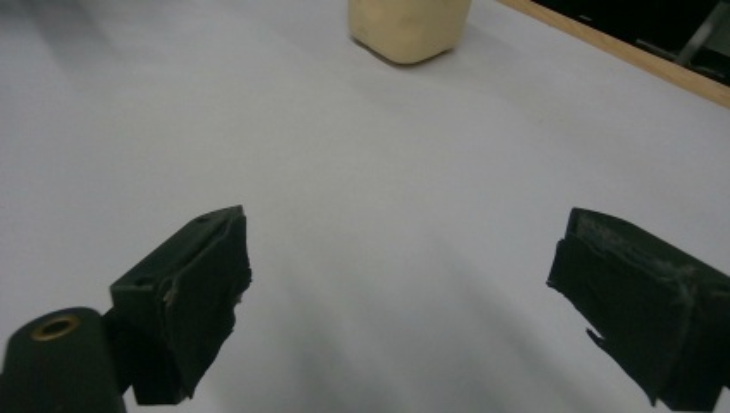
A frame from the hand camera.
**What's the range from the camera to the cup near <410, 28>?
a: 28 centimetres
b: 57 centimetres**
a

**What's the range from the camera to the surface at <40, 190>?
a: 9 centimetres
b: 20 centimetres**
b

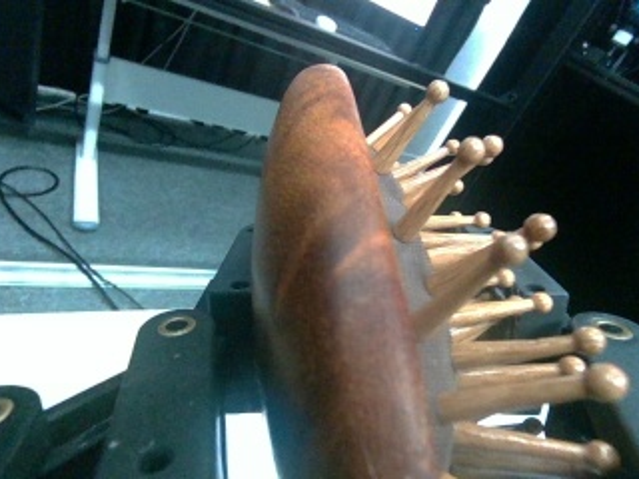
**What's the range from the camera to the surface at <248, 216>?
a: 166 centimetres
b: 310 centimetres
c: 576 centimetres
d: 1073 centimetres**
a

**What's the range from the camera to the surface at <56, 74>?
a: 104 centimetres
b: 219 centimetres
c: 151 centimetres
d: 71 centimetres**
c

